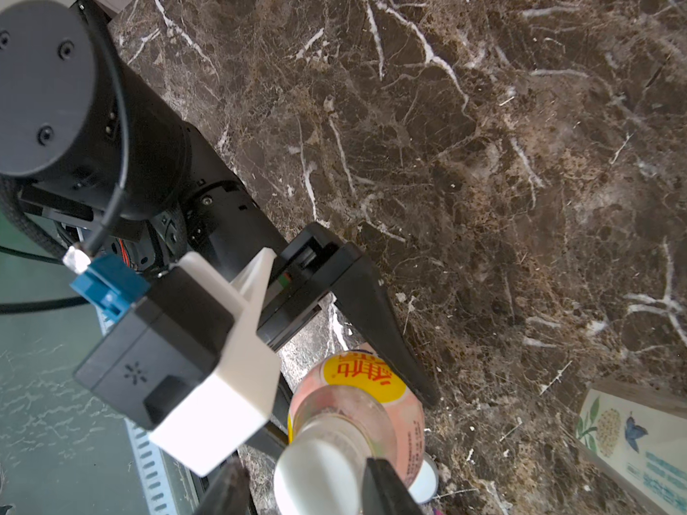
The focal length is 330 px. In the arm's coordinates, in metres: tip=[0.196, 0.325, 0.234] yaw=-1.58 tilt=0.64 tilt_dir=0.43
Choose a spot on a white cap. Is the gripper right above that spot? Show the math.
White cap: at (322, 464)
Going straight down, the gripper lands at: (316, 467)
Error right in the image ≈ 0.001 m
Error up in the image ≈ 0.001 m
Image right, in the arm's axes = (cos(yaw), sin(yaw)) = (cos(-1.58), sin(-1.58)) = (-0.009, -1.000)
Image up, in the arm's axes = (-sin(yaw), cos(yaw)) = (1.000, -0.009)
Move = error right * image right + error up * image up = 0.001 * (-0.009, -1.000) + 0.001 * (1.000, -0.009) = (0.001, -0.001) m
Goal = tip + move = (0.196, 0.325) + (0.001, -0.001) = (0.197, 0.324) m
Length of the move = sqrt(0.001^2 + (-0.001)^2) = 0.001 m
Lined up (within 0.02 m)? 0.001 < 0.02, so yes
